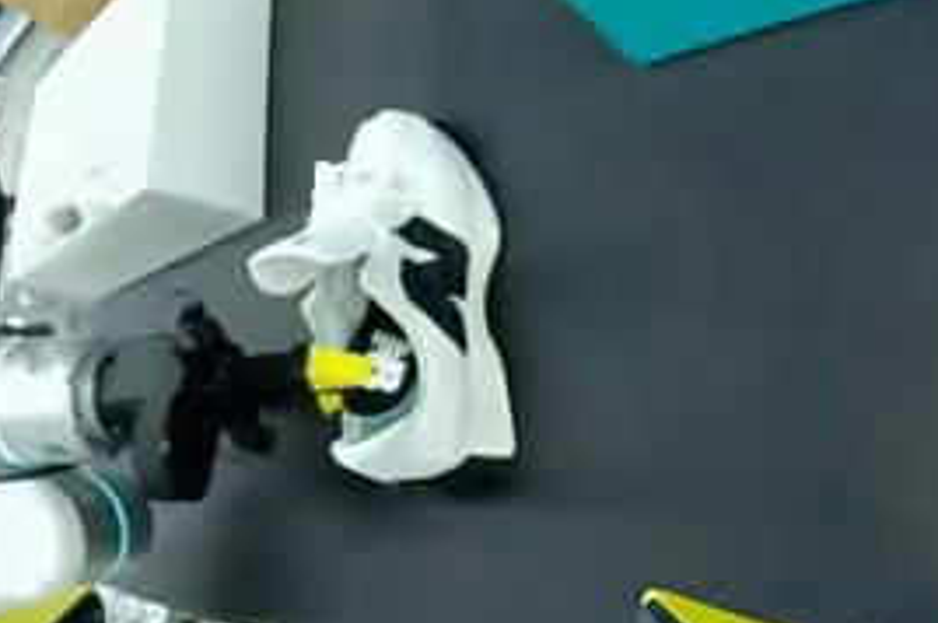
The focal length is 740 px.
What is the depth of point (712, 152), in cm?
42.4
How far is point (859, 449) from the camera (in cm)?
34.2
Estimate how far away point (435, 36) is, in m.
0.607
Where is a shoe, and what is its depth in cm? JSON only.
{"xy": [390, 260], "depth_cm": 47.0}
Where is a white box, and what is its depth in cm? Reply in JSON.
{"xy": [187, 61], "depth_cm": 69.2}
